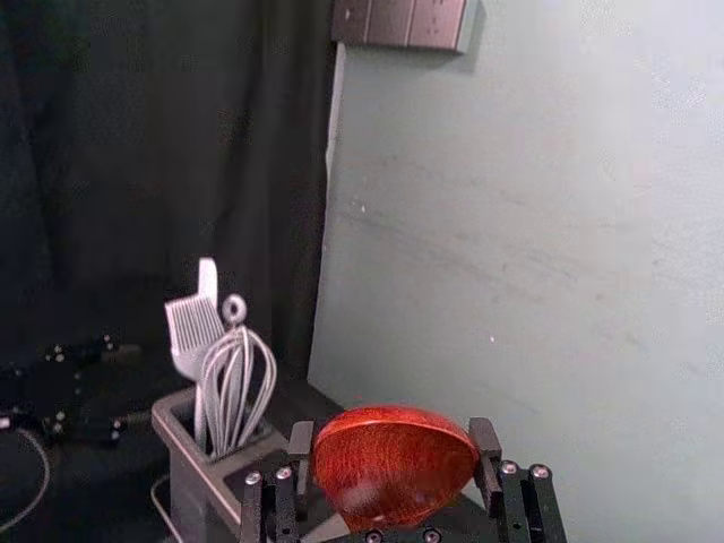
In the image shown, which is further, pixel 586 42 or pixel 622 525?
pixel 622 525

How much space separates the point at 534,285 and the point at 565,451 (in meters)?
0.281

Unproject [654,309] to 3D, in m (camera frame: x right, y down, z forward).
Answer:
(0.400, 0.050, 0.603)

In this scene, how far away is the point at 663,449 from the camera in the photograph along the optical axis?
630 millimetres

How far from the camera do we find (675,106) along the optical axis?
54.5 cm

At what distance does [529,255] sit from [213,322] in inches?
21.49

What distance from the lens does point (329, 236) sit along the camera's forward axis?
970 mm

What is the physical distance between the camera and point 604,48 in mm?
579

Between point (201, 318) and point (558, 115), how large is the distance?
573 millimetres

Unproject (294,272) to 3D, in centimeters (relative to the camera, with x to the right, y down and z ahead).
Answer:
(-14.4, -0.1, 96.1)

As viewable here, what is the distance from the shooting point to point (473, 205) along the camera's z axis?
2.434 feet

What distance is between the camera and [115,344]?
1.433ft

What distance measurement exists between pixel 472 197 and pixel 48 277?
719mm

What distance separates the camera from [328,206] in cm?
95.3

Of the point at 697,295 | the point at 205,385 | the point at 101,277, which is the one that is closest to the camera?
the point at 205,385

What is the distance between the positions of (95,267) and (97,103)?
0.282 metres

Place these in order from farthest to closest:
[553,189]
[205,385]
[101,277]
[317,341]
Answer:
1. [317,341]
2. [101,277]
3. [553,189]
4. [205,385]

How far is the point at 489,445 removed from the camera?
0.468ft

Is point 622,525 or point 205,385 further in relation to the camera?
point 622,525

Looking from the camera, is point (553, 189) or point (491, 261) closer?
point (553, 189)

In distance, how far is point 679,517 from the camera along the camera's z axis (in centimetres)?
63.4

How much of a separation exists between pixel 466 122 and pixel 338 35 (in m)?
0.298

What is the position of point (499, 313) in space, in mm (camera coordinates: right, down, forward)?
(233, 70, 751)
